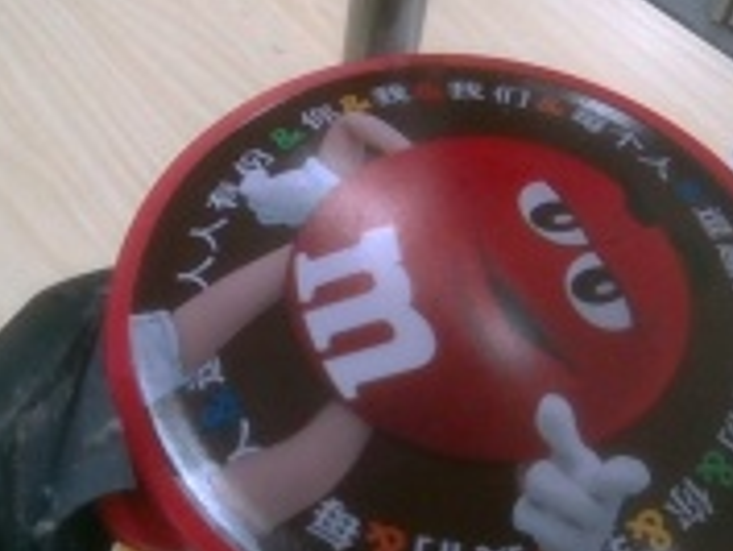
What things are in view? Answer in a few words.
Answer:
Round red M&M's tin, pale wooden surface, grey pole, dark crumpled-looking object
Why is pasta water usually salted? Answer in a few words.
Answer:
To season the pasta
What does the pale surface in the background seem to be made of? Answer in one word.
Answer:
Wood
From this vantage point, how far off is the round candy tin located at (470, 387)?
Answer:
7.5cm
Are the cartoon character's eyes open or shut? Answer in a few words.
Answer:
Open, with lowered eyelids
